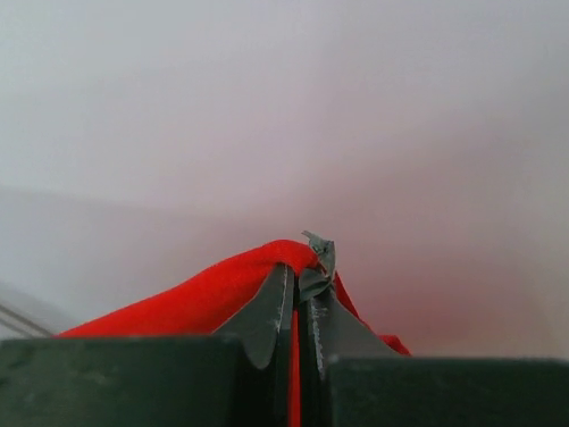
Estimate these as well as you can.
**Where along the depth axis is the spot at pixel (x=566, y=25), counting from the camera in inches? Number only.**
10.3

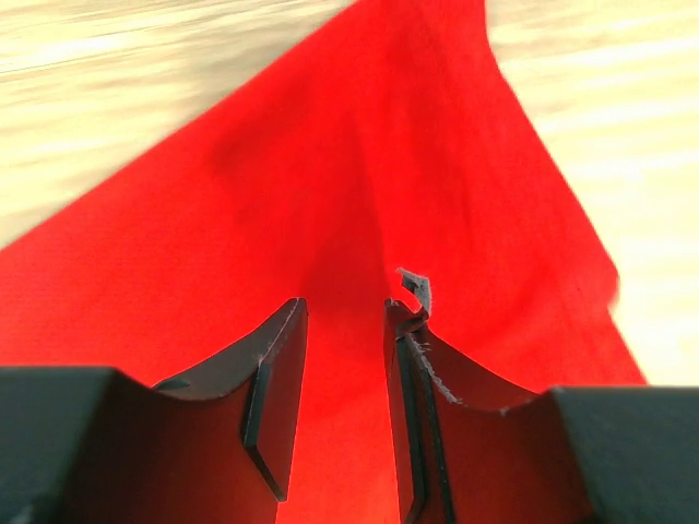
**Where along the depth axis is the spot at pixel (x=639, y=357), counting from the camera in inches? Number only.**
6.5

